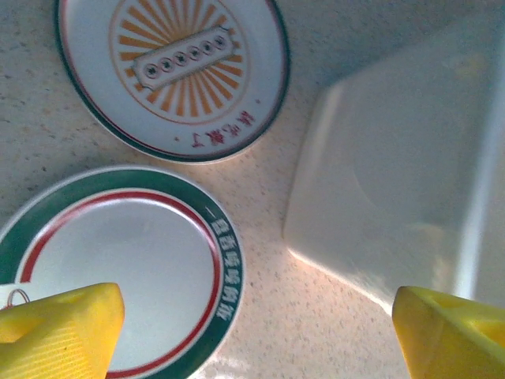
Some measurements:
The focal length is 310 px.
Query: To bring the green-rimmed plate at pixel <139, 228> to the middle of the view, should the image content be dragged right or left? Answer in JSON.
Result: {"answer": "right"}
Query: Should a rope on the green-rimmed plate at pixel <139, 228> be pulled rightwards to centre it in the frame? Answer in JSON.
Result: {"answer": "yes"}
